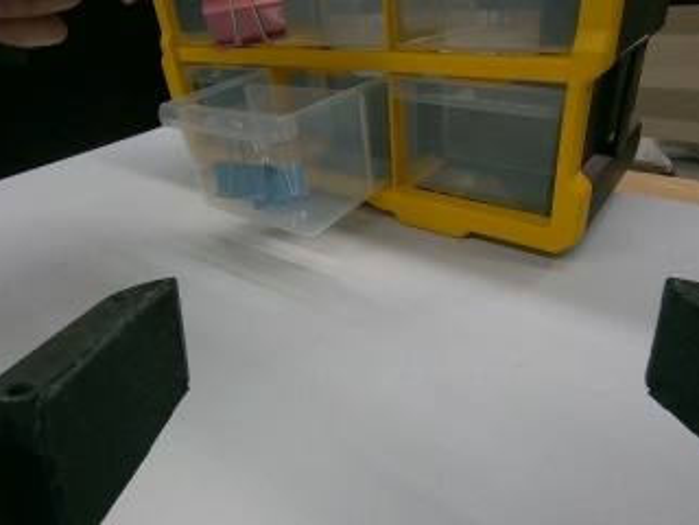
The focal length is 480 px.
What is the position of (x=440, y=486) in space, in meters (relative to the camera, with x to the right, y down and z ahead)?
(0.035, 0.086, 0.179)

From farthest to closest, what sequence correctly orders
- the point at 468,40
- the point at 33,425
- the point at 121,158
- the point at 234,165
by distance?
the point at 121,158 → the point at 234,165 → the point at 468,40 → the point at 33,425

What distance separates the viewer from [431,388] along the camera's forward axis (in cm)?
22.1

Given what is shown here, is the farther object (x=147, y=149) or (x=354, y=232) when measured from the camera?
(x=147, y=149)

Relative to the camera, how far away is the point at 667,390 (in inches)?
2.96

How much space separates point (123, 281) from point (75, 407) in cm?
29.5

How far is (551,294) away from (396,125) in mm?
154

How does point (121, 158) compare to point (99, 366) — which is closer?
point (99, 366)

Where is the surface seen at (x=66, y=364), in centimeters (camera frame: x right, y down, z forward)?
(-3.8, 1.4, 6.5)

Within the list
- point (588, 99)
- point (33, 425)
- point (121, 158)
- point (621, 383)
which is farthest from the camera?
point (121, 158)

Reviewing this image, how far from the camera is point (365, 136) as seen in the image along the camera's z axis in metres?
0.317

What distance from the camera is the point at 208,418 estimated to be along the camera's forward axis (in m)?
0.221

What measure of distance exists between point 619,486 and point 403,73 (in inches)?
10.02

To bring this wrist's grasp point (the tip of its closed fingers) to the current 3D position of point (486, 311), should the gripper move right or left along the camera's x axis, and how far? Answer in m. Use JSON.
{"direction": "right", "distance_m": 0.062}

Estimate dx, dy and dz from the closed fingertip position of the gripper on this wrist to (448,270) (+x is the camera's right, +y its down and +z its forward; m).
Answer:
(0.050, -0.002, 0.190)

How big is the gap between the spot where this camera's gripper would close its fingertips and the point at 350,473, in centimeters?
11.0

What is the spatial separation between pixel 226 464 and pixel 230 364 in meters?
0.061

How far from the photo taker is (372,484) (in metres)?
0.183

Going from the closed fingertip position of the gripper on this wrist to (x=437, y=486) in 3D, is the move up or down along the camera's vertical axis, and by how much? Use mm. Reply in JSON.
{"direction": "down", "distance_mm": 79}

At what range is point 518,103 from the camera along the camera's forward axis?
26.2cm

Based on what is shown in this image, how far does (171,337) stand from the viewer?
8.7 centimetres

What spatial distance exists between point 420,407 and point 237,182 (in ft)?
0.652

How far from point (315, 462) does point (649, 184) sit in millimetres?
349

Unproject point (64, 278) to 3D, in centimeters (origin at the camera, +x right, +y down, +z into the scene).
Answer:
(-20.1, 1.2, 34.5)

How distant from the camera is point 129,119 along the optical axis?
105.5 cm

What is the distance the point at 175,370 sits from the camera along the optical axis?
88 millimetres
